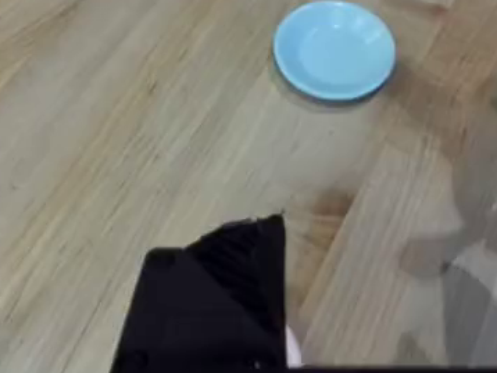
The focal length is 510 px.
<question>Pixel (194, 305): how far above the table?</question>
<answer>about 17.7 centimetres</answer>
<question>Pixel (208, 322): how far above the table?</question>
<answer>about 18.0 centimetres</answer>
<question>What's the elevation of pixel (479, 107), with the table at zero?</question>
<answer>about 0.0 centimetres</answer>
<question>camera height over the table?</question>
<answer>about 27.5 centimetres</answer>
